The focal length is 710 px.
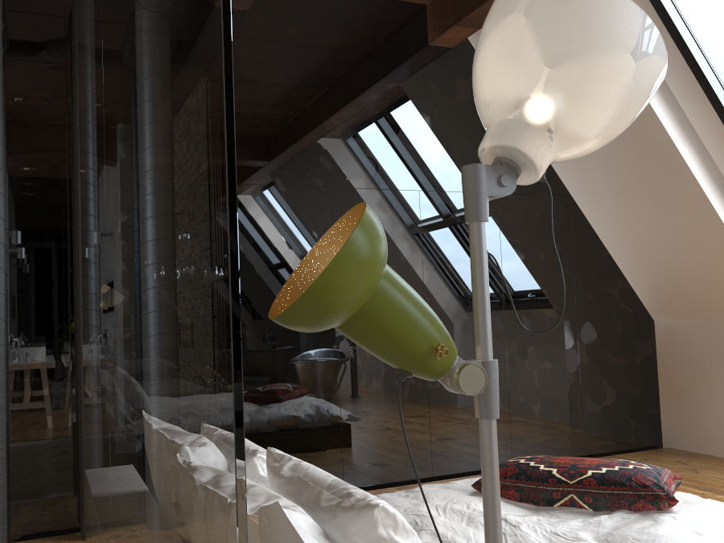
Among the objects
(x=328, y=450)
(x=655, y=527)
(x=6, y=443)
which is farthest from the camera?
(x=328, y=450)

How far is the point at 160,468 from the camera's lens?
1.08 metres

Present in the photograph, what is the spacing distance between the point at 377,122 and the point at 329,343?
156cm

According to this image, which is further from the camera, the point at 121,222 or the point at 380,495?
the point at 380,495

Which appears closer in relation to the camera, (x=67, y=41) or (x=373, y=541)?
(x=373, y=541)

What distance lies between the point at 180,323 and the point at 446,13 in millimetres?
4497

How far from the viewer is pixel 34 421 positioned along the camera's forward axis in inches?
154

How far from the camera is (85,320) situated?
9.77ft

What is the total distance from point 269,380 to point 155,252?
3.47 meters

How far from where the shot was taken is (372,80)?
4947 mm

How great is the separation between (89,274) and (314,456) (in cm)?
234

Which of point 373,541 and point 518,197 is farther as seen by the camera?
point 518,197

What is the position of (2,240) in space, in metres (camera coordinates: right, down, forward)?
(-1.91, -0.17, 3.73)

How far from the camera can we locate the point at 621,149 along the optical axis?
16.1 feet

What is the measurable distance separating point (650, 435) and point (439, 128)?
2965 millimetres

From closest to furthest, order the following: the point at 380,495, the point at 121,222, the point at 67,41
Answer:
1. the point at 121,222
2. the point at 380,495
3. the point at 67,41

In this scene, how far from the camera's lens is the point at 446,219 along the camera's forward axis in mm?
5104

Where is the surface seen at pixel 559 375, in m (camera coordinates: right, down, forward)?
(1.48, 0.78, 5.41)

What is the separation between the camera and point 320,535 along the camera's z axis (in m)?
1.41

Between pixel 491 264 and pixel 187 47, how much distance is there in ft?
14.9

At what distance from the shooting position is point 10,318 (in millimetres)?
3908

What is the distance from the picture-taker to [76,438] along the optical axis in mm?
4002

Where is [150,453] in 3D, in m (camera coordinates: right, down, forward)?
(-0.35, 0.30, 1.18)
